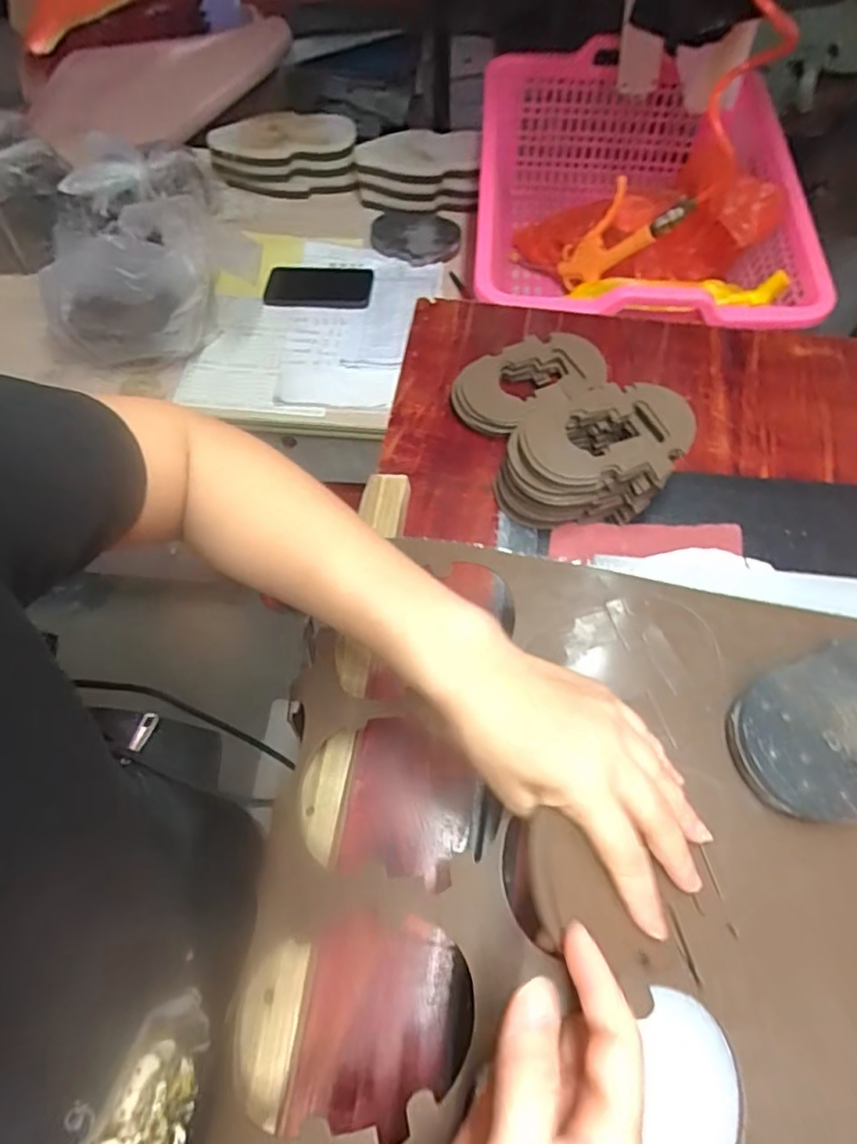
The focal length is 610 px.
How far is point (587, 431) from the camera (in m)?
0.456
